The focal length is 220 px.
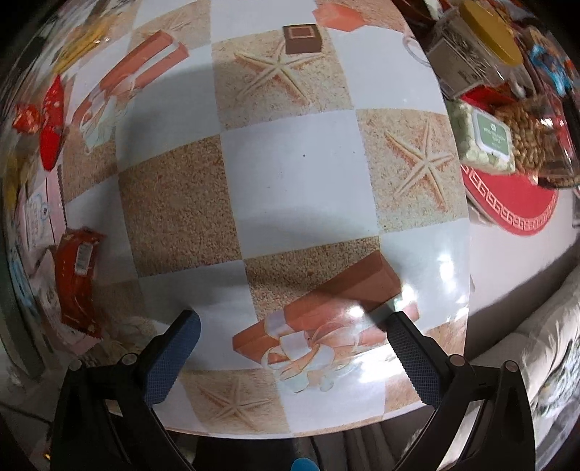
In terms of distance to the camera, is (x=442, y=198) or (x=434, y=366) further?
(x=442, y=198)

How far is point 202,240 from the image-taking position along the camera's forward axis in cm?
11.1

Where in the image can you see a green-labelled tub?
(487, 136)

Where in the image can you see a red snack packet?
[78,281]

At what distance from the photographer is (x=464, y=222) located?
11.1 centimetres

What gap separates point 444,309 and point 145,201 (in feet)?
0.65

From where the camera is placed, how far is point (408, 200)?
4.24 inches

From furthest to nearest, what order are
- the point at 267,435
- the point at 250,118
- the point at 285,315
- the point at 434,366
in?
the point at 267,435 → the point at 285,315 → the point at 250,118 → the point at 434,366

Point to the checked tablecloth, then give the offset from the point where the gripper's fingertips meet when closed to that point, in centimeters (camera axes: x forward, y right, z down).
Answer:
(297, 174), offset (-2.6, 0.1, -7.1)

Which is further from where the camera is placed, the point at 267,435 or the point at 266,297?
the point at 267,435

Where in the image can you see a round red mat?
(514, 205)

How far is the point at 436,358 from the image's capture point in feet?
0.21

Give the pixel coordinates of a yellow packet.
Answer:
[85,40]

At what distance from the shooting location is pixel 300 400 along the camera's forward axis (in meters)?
0.13

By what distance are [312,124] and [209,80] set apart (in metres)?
0.06

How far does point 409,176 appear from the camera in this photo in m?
0.10

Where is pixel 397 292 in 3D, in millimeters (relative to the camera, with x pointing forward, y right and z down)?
(116, 60, 26)

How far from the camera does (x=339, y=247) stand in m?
0.11

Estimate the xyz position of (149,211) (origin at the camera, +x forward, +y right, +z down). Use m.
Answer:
(0.107, -0.081, -0.020)

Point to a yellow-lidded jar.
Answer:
[485, 33]

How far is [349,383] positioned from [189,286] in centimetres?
12.1

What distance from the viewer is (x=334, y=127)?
0.326ft

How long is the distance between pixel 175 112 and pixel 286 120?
0.06 m
